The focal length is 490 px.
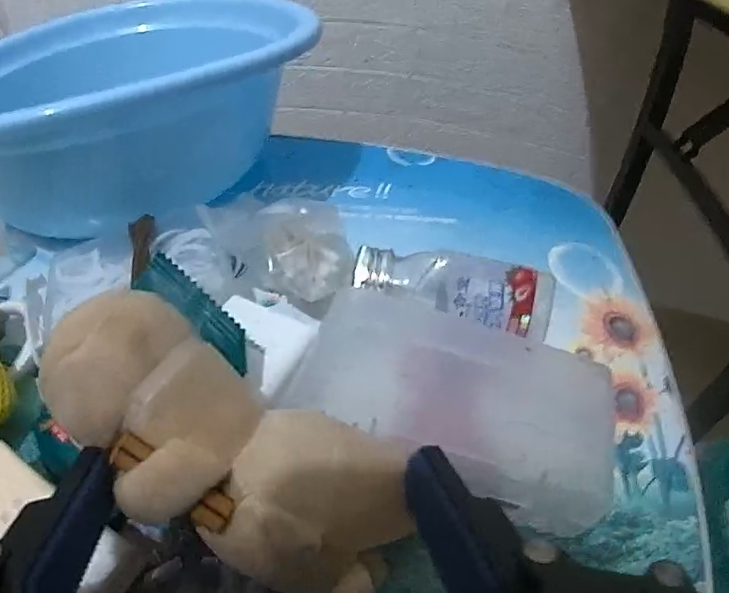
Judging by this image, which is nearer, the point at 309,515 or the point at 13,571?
the point at 13,571

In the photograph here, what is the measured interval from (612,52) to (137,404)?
0.806 meters

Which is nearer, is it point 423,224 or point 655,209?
point 423,224

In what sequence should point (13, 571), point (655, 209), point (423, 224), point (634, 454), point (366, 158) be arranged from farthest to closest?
point (655, 209)
point (366, 158)
point (423, 224)
point (634, 454)
point (13, 571)

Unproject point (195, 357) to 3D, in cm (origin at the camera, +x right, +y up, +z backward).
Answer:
(-4.0, -1.4, -11.0)

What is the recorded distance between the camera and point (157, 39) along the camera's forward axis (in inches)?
12.63

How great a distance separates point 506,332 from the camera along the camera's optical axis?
17.6cm

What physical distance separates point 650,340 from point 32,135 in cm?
30.0

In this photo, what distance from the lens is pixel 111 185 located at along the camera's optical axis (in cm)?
19.8

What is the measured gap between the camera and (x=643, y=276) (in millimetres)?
921

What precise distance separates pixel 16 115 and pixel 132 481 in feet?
0.468

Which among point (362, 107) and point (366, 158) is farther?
point (362, 107)

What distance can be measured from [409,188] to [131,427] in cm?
23.7

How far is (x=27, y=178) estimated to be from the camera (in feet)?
0.592

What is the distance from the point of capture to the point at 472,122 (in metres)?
0.752

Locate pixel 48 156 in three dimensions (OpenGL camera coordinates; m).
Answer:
(-0.133, 0.063, -0.172)

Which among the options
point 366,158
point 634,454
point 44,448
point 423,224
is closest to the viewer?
point 44,448

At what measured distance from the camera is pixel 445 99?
72.8cm

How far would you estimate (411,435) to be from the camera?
5.62 inches

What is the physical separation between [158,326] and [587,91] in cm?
78.5

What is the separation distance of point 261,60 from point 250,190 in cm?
10.7

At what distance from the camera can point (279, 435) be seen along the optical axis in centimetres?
11.1

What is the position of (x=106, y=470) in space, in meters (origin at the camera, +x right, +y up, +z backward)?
(-0.056, -0.039, -0.093)
